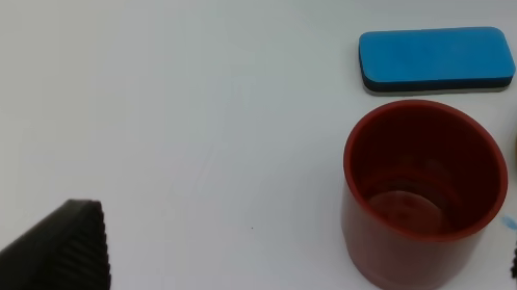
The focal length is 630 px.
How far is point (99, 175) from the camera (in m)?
0.43
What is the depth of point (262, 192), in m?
0.42
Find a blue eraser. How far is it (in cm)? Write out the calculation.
Pixel: (448, 58)
Edge pixels: (360, 62), (511, 58)
Apparent span = √((511 − 360)² + (62 − 58)²) = 151 px
Physical span ≈ 11.3 cm
Depth = focal length × physical span / apparent span = 630 × 11.3 / 151 = 47.1 cm
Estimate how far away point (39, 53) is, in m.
0.50
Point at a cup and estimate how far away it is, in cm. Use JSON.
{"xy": [425, 173], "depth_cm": 40.3}
